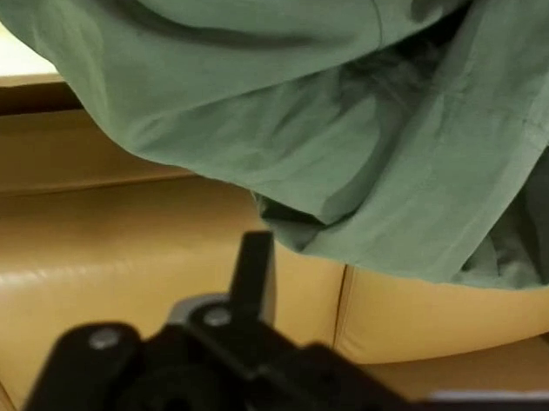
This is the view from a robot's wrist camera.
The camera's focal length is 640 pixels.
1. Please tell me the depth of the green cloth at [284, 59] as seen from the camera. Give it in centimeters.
~23.4 cm
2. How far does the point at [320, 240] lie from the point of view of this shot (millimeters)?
~298 mm
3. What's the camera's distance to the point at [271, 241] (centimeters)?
~15.0 cm
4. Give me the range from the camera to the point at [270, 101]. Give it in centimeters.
~25.0 cm
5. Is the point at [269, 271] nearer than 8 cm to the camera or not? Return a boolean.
false
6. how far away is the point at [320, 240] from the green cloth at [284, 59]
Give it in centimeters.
~9.7 cm
